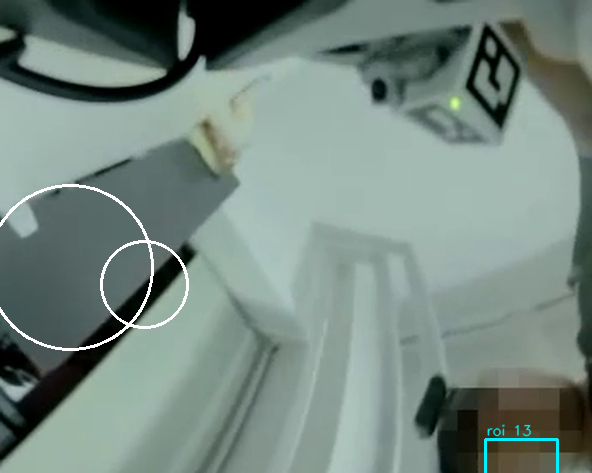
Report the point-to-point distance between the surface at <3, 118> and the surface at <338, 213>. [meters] 1.7 m.
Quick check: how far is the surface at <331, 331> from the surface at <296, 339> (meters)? 0.3 m.
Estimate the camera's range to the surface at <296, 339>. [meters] 1.2 m.
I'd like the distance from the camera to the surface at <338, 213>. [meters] 1.7 m.
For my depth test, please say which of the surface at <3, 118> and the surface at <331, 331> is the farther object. The surface at <331, 331>.
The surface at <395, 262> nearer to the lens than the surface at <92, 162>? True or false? False.
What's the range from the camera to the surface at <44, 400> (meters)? 0.4 m.
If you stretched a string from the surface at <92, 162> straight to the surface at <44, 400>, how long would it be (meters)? 0.7 m.
